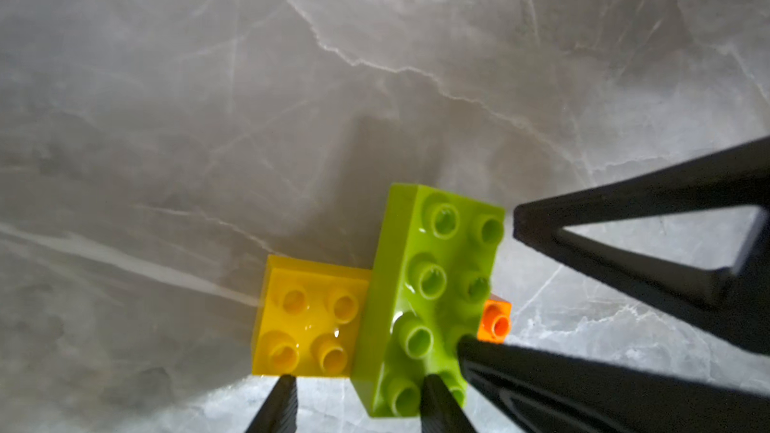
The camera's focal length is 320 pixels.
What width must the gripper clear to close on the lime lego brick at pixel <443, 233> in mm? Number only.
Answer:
35
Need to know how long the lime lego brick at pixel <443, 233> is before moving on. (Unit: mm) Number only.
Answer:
61
